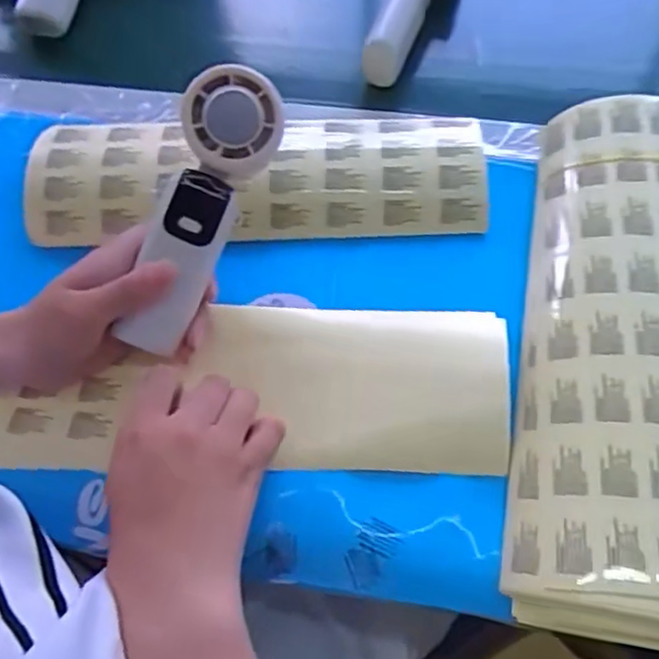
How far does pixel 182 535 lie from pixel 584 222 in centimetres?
29.1

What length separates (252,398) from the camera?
0.356 m

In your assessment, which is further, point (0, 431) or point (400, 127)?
point (400, 127)

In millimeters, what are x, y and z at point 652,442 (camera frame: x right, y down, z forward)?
(164, 57, 325)

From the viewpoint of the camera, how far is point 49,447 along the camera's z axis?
0.387m

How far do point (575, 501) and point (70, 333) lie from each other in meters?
0.284

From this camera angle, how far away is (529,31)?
1464 mm

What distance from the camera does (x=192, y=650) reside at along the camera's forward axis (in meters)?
0.277

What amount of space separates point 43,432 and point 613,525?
32.2 centimetres

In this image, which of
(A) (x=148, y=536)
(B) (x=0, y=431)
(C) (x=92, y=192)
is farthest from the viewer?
(C) (x=92, y=192)

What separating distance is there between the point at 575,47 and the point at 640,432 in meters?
1.379

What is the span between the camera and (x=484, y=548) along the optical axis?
0.348 m

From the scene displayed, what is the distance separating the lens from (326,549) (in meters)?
0.354

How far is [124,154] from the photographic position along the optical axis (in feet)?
1.442

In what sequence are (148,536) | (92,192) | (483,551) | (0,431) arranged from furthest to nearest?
(92,192)
(0,431)
(483,551)
(148,536)

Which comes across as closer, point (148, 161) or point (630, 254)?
point (630, 254)

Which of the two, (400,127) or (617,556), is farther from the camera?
(400,127)

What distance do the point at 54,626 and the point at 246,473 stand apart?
0.113 meters

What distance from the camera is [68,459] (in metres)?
0.384

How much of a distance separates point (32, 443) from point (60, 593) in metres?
0.149

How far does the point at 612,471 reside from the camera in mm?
322

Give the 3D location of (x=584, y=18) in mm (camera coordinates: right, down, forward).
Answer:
(540, -659, 1359)

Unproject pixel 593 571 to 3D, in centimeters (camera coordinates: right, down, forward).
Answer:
(12.6, 11.6, 30.7)
